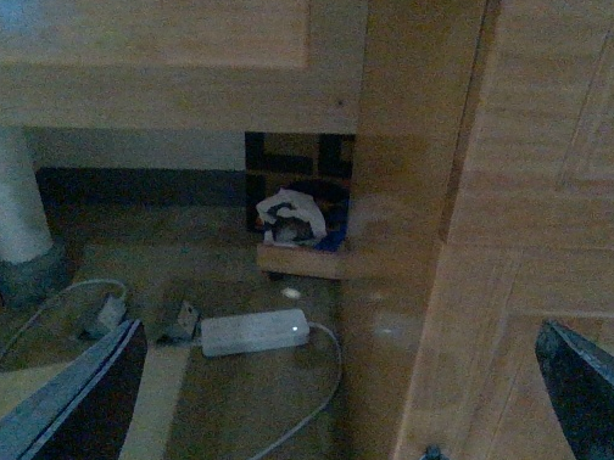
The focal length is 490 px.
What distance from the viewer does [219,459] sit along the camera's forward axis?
0.771 metres

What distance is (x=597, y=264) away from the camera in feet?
1.236

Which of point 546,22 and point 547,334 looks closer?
point 547,334

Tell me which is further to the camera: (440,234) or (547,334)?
(440,234)

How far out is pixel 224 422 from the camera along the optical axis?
32.28 inches

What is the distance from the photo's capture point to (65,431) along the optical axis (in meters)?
0.071

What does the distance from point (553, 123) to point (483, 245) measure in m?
0.096

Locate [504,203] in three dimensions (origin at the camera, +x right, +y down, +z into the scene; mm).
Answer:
(136, -18, 338)

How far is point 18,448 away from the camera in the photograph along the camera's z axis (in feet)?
0.210

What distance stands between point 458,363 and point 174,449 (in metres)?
0.552

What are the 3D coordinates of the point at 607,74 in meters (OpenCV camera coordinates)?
(0.180, -0.093, 0.294)

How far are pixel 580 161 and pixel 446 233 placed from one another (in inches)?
3.86

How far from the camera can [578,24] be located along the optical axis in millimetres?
277

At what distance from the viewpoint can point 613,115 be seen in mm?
308

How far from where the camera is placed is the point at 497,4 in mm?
271

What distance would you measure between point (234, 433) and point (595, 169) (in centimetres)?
68.8

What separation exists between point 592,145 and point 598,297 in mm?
142

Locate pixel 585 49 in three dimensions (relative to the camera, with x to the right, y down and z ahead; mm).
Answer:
(162, -105, 284)

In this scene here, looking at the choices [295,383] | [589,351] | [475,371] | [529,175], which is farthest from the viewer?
[295,383]

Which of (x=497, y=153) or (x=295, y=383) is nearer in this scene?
(x=497, y=153)

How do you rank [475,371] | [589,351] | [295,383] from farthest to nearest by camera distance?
1. [295,383]
2. [475,371]
3. [589,351]

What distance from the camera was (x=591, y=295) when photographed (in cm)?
39.3

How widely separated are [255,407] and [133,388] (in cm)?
80.0
